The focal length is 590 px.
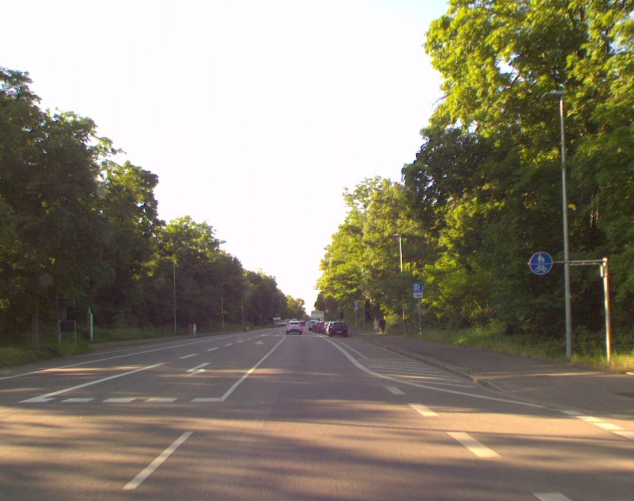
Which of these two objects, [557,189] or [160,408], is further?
[557,189]

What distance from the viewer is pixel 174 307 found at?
7158 centimetres

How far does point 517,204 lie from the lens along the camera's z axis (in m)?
22.5

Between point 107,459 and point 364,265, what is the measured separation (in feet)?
196

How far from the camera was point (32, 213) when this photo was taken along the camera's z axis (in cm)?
2874

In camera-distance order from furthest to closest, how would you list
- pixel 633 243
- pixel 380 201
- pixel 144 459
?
pixel 380 201
pixel 633 243
pixel 144 459

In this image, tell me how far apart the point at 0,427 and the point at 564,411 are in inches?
354

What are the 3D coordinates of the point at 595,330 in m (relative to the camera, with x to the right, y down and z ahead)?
(10.17, 2.94, 21.49)

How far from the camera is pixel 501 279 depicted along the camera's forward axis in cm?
2497

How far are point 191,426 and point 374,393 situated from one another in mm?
4894

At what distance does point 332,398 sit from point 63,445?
17.8 feet

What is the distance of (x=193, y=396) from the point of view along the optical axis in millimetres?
11668

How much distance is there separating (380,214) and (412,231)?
9.07 m

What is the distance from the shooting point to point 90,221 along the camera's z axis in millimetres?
27176

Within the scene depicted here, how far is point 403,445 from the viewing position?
703 cm

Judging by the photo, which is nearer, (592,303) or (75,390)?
(75,390)

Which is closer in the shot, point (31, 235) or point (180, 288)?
point (31, 235)

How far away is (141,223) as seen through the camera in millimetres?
65103

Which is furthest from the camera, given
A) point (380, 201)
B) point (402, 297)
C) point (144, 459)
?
point (380, 201)

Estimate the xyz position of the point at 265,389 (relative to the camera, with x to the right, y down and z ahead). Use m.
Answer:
(-1.18, 3.10, 12.93)

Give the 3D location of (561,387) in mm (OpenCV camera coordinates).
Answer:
(5305, 2959, 12625)

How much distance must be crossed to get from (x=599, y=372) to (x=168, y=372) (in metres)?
12.0

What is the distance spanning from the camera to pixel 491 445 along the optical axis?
705cm
